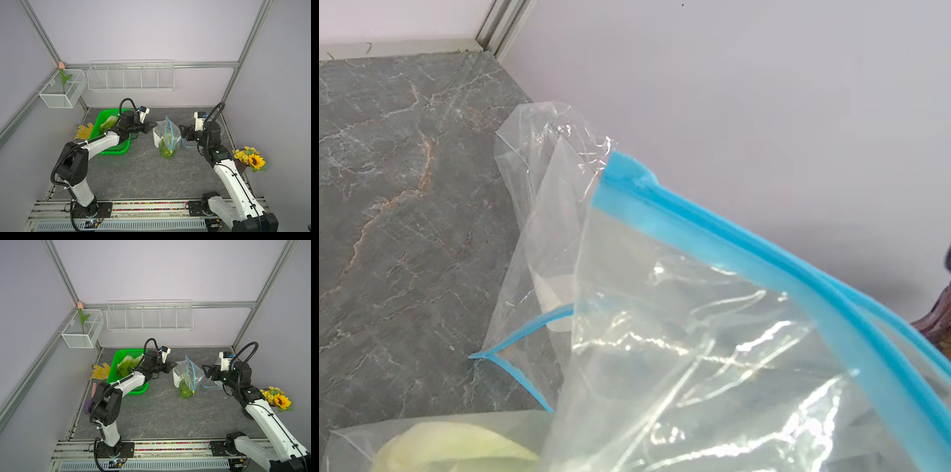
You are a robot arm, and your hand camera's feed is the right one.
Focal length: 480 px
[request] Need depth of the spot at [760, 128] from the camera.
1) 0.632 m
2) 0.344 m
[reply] 1
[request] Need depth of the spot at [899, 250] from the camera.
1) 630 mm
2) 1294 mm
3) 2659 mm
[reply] 1
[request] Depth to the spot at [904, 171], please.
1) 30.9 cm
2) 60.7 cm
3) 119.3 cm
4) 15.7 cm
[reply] 2
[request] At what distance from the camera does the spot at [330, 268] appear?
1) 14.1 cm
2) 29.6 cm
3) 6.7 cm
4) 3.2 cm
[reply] 2
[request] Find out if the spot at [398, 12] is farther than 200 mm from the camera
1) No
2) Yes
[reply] 2
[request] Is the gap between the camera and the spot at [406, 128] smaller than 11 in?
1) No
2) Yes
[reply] 1
